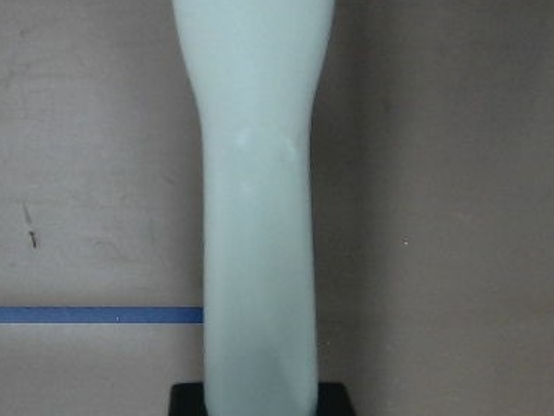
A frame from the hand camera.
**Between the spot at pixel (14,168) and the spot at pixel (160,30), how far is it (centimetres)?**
Approx. 10.8 centimetres

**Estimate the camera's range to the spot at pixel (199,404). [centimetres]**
Approx. 14.5 centimetres

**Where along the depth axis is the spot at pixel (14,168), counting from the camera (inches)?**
Approx. 14.2 inches

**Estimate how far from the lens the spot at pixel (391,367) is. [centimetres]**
Approx. 41.0 centimetres

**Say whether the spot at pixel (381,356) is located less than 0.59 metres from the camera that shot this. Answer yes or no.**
Yes

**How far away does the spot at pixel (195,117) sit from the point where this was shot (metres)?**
Approx. 0.361 metres

